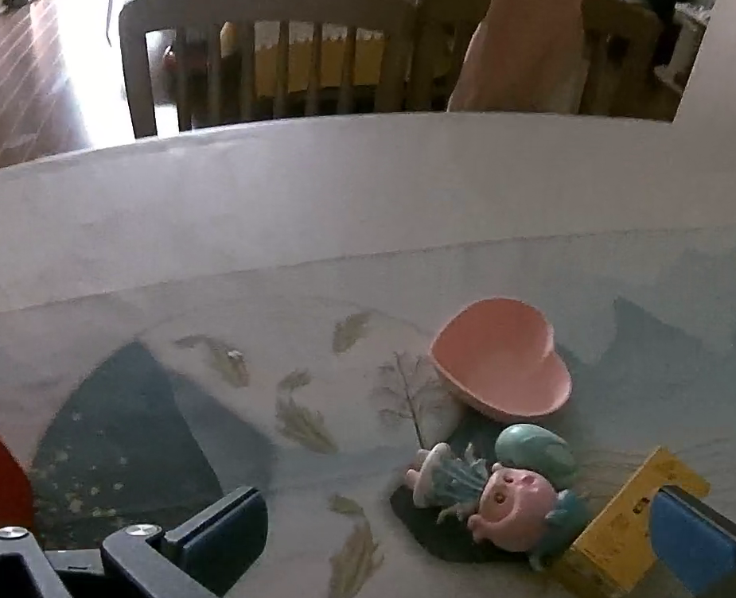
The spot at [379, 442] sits 10.6 inches from the camera.
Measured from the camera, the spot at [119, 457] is 10.2 inches away.
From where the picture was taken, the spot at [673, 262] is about 15.0 inches away.
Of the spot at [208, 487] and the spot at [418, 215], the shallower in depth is the spot at [208, 487].
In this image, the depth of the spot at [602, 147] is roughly 19.4 inches.
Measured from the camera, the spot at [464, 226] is 15.4 inches away.
